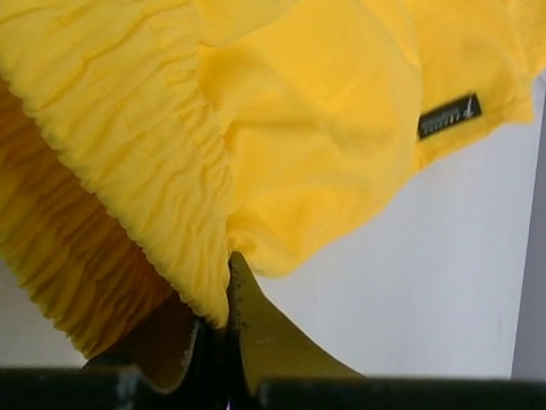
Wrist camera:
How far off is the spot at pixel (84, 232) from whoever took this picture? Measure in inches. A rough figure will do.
The distance between the lens and the spot at pixel (84, 232) is 5 in.
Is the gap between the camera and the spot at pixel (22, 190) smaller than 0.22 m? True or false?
true
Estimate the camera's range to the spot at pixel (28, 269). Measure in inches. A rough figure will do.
The range from the camera to the spot at pixel (28, 269) is 5 in.
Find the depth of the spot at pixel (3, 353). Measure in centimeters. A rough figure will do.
Relative to the camera, the spot at pixel (3, 353) sits at a depth of 13 cm.
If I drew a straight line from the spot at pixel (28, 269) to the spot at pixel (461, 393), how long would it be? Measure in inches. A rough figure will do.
The segment joining the spot at pixel (28, 269) and the spot at pixel (461, 393) has a length of 4 in.
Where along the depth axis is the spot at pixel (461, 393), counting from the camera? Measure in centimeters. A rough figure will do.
The spot at pixel (461, 393) is at a depth of 3 cm.
